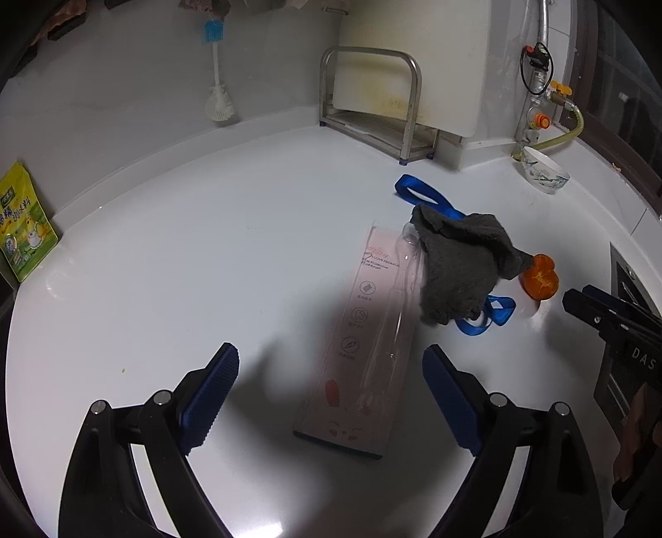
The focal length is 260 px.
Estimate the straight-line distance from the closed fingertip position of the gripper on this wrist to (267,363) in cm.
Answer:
5.1

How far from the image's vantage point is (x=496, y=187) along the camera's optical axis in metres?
0.33

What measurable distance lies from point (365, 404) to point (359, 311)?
0.07 metres

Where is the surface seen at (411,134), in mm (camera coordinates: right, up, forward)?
(111, 197, 297)

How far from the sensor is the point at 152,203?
0.27m

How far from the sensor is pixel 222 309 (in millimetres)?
177

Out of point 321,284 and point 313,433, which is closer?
point 313,433

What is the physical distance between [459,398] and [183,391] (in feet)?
0.31

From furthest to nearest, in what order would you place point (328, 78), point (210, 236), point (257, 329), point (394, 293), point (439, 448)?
point (328, 78) > point (210, 236) > point (394, 293) > point (257, 329) > point (439, 448)

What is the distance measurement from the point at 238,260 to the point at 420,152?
30.8 centimetres

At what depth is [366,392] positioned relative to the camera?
0.14m

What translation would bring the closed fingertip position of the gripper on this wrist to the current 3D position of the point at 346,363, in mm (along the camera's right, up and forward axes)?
(10, -20, 25)

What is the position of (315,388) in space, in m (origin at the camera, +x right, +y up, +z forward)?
(-0.009, -0.068, 0.144)

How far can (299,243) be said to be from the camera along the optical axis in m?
0.22

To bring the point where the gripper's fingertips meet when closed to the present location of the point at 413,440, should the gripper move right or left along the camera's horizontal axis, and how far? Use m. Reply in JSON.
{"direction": "right", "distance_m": 0.050}

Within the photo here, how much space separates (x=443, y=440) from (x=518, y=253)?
174 mm

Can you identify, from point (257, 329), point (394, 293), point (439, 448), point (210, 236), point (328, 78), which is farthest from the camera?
point (328, 78)

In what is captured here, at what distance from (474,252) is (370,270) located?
8.6 cm

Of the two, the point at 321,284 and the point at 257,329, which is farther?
the point at 321,284

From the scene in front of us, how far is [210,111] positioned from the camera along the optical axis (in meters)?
0.31

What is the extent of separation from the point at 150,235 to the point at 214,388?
0.23 meters

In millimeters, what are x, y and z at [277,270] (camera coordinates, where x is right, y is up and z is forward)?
(-43, 6, 203)

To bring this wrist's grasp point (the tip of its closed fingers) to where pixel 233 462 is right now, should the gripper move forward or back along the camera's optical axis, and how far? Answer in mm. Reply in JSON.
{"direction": "back", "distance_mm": 20}

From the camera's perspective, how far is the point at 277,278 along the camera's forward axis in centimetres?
19.8

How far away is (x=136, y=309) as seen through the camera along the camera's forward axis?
170 mm

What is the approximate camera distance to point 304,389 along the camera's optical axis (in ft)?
0.47

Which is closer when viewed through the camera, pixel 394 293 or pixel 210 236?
pixel 394 293
